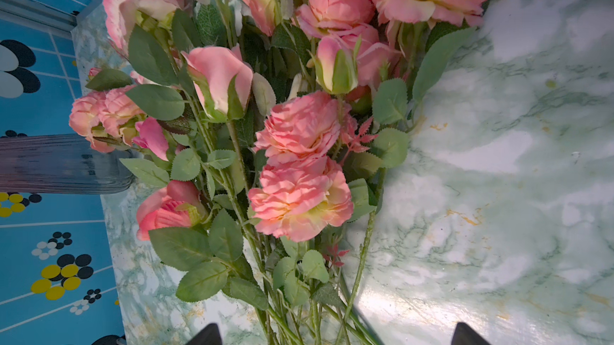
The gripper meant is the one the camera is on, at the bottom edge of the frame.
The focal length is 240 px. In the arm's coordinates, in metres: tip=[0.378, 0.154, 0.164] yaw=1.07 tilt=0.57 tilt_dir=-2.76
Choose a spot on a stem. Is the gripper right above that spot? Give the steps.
Stem: pixel (271, 311)
Spot straight below the gripper: (402, 240)
Gap right in the picture ≈ -0.128 m
Gap up in the picture ≈ -0.079 m
Picture right, in the arm's axes = (cos(yaw), sin(yaw)) = (cos(1.07), sin(1.07)) = (0.480, 0.877)
Picture up, in the arm's axes = (-sin(yaw), cos(yaw)) = (-0.877, 0.480)
Move = gap right × picture right + gap up × picture up = -0.128 × (0.480, 0.877) + (-0.079) × (-0.877, 0.480) = (0.008, -0.150) m
Goal = tip + move = (0.378, 0.154) + (0.008, -0.150) = (0.386, 0.004) m
Length of the move = √(0.008² + (-0.150)²) = 0.150 m
Lined up (within 0.02 m)? 0.150 ≥ 0.02, so no
